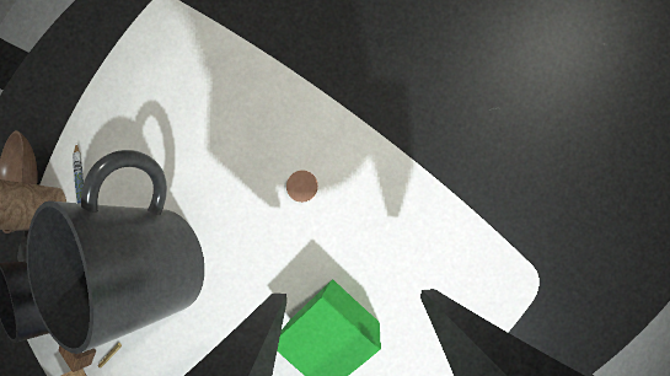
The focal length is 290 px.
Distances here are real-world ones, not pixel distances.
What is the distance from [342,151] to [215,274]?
4.78 inches

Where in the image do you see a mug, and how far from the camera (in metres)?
[117, 259], 0.109 metres

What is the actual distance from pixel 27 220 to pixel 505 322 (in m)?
0.41

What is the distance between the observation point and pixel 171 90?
8.05 inches

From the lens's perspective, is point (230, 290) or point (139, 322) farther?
point (230, 290)

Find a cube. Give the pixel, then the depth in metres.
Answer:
(330, 337), 0.131 metres

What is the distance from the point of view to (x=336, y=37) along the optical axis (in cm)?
19.3

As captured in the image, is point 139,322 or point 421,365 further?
point 421,365

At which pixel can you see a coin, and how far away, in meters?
[301,186], 0.180 meters

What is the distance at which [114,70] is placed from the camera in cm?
21.9

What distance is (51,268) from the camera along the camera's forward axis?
0.11m

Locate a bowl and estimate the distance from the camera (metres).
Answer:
(15, 162), 0.224 metres

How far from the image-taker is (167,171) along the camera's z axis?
19.7 centimetres

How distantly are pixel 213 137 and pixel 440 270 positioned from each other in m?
0.18

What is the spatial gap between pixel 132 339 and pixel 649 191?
1.586 feet

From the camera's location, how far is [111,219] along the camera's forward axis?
0.395 feet

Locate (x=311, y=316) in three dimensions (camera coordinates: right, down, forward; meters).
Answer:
(-0.011, 0.064, 0.133)

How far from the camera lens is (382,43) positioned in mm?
188

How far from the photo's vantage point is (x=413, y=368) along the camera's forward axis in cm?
16.2

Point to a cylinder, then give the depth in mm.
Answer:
(19, 203), 150 mm

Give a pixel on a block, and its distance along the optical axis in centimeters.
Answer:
[78, 359], 16.7 centimeters

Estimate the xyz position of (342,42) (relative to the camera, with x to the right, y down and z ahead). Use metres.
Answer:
(0.006, -0.106, 0.192)

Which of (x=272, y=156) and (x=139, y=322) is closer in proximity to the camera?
(x=139, y=322)
